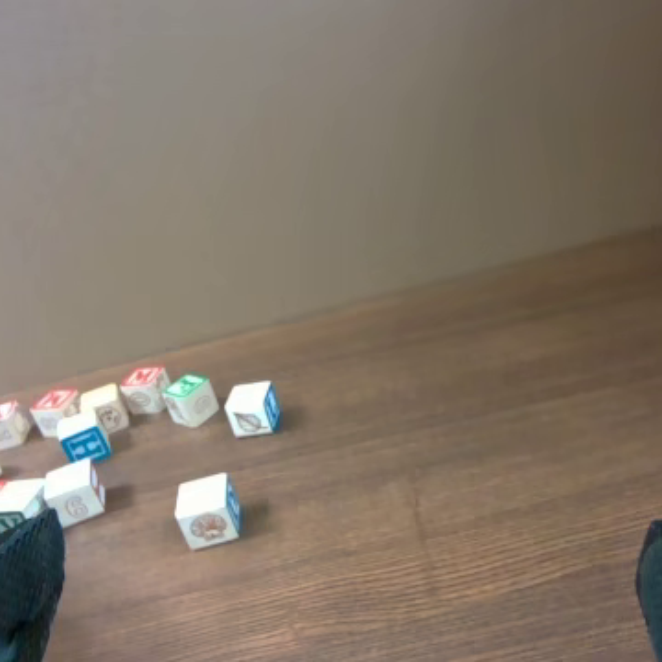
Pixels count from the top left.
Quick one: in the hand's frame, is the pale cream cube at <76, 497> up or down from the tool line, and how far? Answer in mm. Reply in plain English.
Move 196mm down.
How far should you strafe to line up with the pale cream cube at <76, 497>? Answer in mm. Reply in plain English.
Should be 185mm left.
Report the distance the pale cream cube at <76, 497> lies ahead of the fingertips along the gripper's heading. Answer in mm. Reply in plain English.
Approx. 241mm.
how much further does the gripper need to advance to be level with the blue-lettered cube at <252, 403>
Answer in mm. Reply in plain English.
Estimated 310mm.
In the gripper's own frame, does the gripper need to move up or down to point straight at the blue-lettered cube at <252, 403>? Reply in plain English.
It's down in the gripper's frame.
